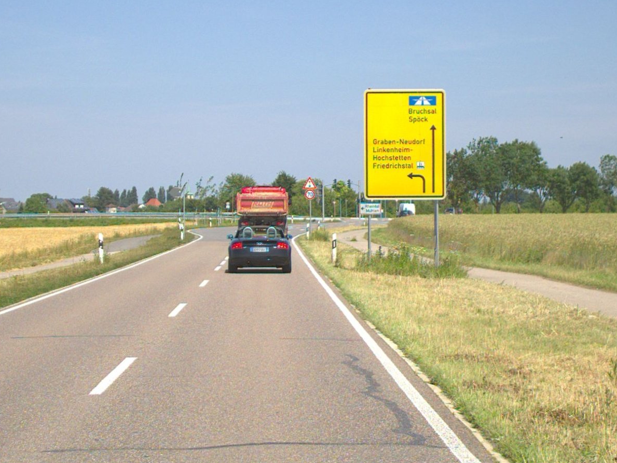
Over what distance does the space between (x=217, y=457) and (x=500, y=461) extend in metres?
1.79

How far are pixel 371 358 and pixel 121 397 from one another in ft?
16.1

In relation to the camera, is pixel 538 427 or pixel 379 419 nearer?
pixel 538 427

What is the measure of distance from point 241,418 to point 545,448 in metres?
2.84

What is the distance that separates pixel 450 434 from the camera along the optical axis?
1278cm

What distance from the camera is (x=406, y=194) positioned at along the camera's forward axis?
49341mm

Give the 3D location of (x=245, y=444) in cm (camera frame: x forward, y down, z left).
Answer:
(1202, 143, 42)

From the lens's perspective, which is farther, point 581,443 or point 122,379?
point 122,379

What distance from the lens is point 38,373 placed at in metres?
17.6

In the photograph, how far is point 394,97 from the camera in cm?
4932

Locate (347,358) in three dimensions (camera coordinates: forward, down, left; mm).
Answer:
(19292, 1369, -426)

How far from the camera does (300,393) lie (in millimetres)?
15643

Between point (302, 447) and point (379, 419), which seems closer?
point (302, 447)

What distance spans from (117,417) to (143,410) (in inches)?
16.0

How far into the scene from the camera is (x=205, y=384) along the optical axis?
1634 centimetres

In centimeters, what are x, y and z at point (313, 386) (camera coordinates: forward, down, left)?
(1620, 141, -5)

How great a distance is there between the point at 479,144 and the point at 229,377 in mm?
32944

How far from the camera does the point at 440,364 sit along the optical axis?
18371 millimetres

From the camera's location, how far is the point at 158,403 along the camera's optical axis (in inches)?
578

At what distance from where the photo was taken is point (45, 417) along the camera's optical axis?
13.6m

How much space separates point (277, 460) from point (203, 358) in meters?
8.05

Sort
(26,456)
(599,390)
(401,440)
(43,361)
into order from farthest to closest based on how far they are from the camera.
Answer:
(43,361)
(599,390)
(401,440)
(26,456)

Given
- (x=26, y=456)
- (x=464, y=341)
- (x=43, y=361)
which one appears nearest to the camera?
(x=26, y=456)
